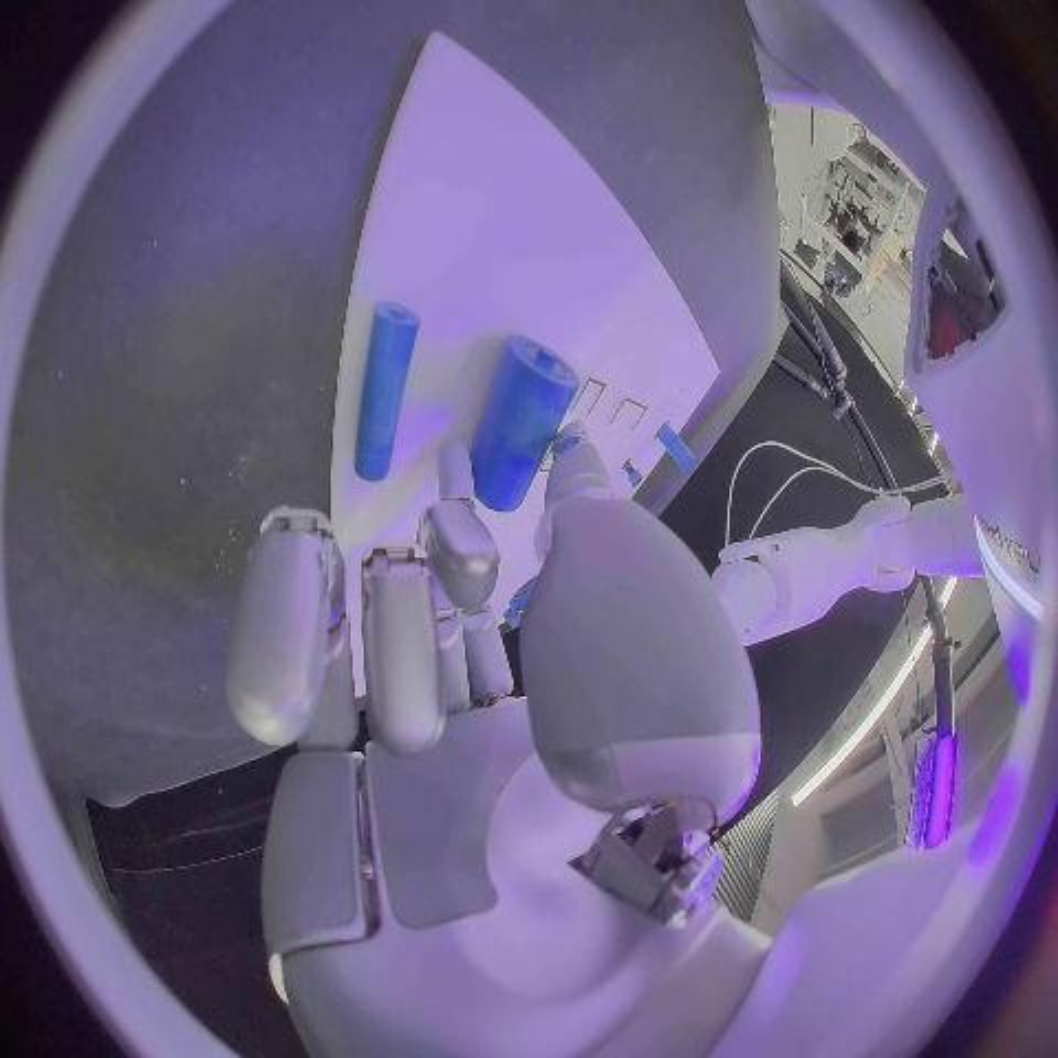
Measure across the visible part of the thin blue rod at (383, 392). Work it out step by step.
True size: about 4.8 cm
Edge pixels: (369, 479), (398, 305)
Size in pixels = sqrt((398 - 369)^2 + (479 - 305)^2) = 176 px
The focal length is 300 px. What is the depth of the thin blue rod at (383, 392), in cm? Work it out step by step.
Depth = focal length * true size / size in pixels = 300 * 4.8 / 176 = 8.2 cm
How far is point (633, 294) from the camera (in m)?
0.138
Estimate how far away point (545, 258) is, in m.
0.098
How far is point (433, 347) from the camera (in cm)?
9.7
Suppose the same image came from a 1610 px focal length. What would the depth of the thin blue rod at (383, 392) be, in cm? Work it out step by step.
Depth = focal length * true size / size in pixels = 1610 * 4.8 / 176 = 43.9 cm
